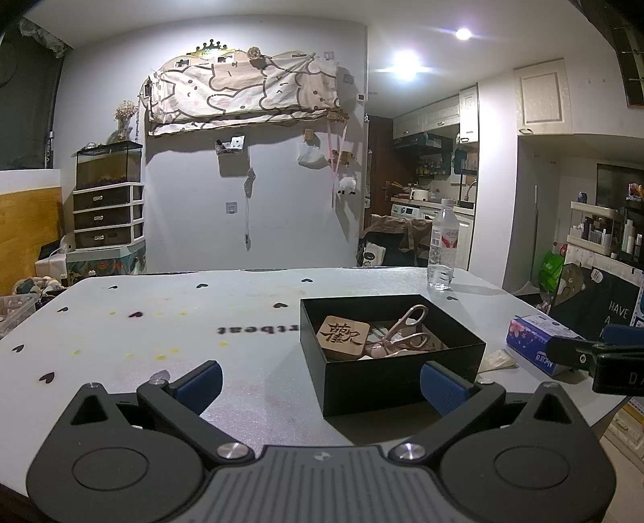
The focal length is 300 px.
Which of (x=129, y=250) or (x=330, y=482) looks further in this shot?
(x=129, y=250)

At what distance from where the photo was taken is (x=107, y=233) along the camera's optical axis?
1084 mm

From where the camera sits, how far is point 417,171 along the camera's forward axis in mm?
3561

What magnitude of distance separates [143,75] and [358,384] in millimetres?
1712

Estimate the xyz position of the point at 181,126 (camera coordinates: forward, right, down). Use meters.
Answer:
(1.160, -0.665, -0.797)

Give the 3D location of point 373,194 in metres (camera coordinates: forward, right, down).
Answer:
(3.596, 0.654, -1.240)

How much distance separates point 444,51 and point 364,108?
84.7 cm

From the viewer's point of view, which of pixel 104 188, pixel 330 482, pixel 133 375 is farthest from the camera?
pixel 104 188

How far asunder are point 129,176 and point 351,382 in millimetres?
1345

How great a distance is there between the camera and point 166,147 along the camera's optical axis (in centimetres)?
121.5

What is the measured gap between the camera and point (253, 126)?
126.8cm

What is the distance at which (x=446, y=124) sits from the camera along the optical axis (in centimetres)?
229.0

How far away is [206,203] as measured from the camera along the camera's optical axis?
1.365m

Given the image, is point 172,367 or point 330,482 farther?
point 172,367

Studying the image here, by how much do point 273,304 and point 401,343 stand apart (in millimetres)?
279

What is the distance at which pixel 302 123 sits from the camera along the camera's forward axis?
1.309 metres

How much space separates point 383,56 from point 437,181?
191.0 cm

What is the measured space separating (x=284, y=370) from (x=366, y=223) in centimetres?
127.9

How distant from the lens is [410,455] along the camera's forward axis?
0.193 feet

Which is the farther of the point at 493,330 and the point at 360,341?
the point at 493,330

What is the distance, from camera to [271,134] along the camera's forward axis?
4.278ft

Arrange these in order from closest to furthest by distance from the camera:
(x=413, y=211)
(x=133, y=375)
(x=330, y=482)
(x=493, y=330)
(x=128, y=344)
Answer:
(x=330, y=482)
(x=133, y=375)
(x=128, y=344)
(x=493, y=330)
(x=413, y=211)

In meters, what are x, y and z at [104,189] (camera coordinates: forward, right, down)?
(1.022, -0.961, -0.461)
